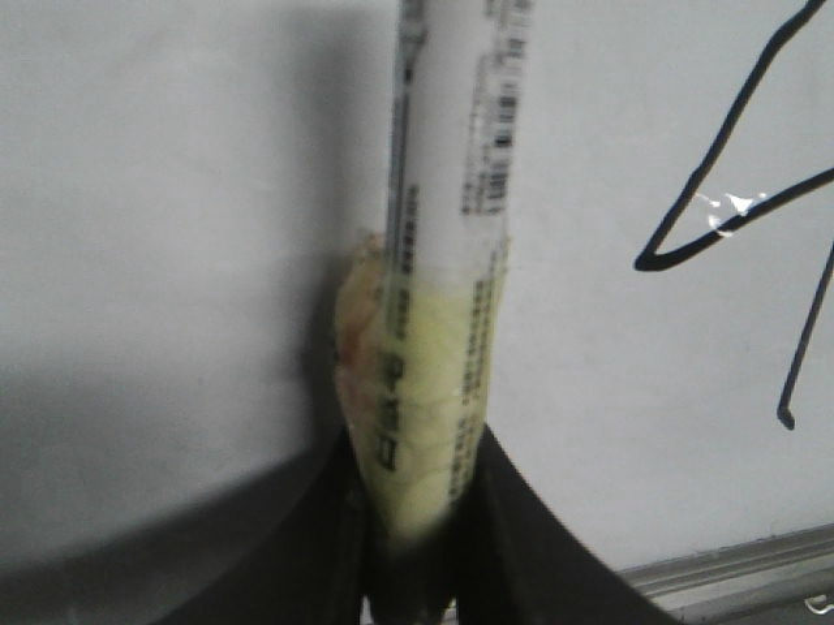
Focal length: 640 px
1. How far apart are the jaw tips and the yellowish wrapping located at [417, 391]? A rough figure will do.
roughly 3 centimeters
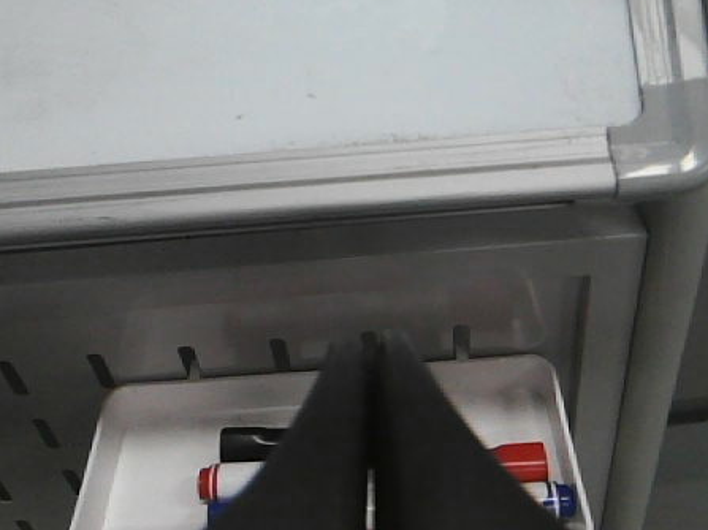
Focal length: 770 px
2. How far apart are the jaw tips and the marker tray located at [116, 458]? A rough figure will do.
roughly 27 centimeters
